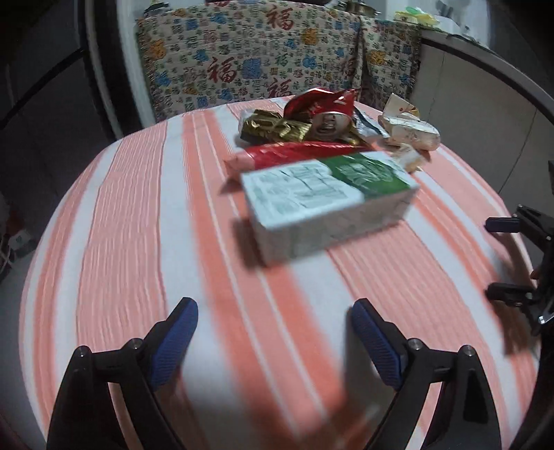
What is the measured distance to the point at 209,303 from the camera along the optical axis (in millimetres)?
117

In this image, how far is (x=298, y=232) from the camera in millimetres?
113

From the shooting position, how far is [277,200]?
11.2 cm

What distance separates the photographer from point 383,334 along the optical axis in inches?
2.95

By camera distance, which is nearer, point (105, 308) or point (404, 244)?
point (105, 308)

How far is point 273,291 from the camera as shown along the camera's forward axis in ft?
0.401

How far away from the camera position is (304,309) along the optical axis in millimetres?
115

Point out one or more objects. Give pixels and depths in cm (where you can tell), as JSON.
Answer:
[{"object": "grey cabinet", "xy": [478, 104]}, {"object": "patterned cover", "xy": [260, 59], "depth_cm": 61.5}, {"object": "gold wrapper", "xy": [274, 126], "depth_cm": 19.7}, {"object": "orange-and-white striped cloth", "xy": [139, 225], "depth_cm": 15.3}, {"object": "floral paper pack", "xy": [409, 129], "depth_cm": 20.3}, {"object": "green-and-white milk carton", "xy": [329, 204], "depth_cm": 10.9}]

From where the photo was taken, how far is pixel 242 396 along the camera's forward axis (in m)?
0.086

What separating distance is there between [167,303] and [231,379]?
6.0 cm

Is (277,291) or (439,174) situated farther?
(439,174)

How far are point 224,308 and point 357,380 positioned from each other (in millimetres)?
85

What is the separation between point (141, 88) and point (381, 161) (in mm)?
848

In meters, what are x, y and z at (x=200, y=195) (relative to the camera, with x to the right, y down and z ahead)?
(-0.062, -0.038, 0.173)

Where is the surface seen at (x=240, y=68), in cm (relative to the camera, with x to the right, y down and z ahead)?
(-12.8, -67.2, 62.7)

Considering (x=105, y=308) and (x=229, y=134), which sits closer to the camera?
(x=105, y=308)

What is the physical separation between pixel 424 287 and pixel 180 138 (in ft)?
1.029

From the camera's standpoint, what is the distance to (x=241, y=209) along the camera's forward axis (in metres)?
0.162
